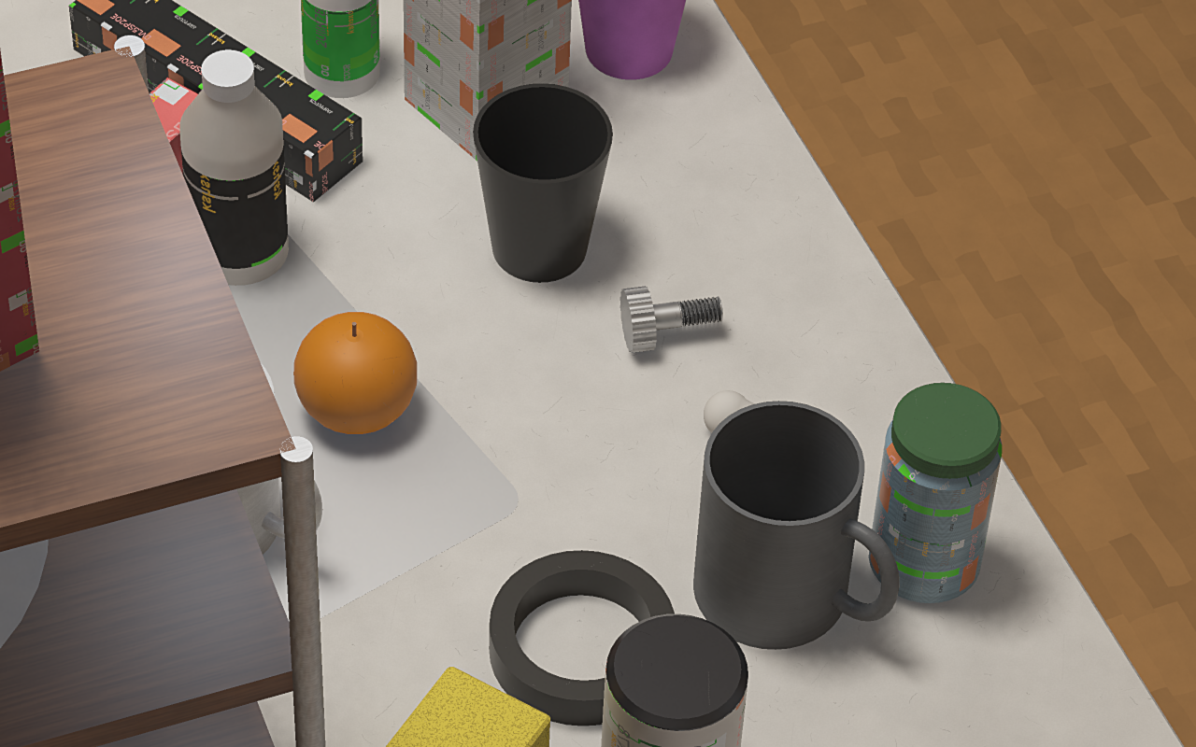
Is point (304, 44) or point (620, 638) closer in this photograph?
point (620, 638)

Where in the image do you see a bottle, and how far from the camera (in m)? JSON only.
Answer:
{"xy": [236, 169], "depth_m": 2.096}

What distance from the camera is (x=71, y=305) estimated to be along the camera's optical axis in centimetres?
152.9

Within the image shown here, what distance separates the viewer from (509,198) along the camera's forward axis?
6.949 feet

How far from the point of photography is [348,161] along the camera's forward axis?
2.227m

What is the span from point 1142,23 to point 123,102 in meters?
2.059

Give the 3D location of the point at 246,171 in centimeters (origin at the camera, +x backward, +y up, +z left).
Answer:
(-209.9, 11.8, 20.5)

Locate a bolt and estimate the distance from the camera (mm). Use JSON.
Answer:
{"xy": [661, 316], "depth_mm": 2134}

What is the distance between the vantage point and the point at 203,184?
2.111 metres

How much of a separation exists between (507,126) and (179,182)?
60.0 cm

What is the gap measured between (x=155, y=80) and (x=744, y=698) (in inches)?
24.91

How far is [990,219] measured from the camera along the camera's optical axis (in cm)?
333.9

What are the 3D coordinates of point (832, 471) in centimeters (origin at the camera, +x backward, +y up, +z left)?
(-200.0, -5.4, -13.0)

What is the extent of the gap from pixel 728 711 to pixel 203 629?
347 millimetres

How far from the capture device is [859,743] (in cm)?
196.9

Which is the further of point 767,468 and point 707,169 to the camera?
point 707,169

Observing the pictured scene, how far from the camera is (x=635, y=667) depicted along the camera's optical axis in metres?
1.862

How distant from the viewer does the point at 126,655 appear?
1.598 m

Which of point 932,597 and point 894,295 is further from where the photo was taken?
point 894,295
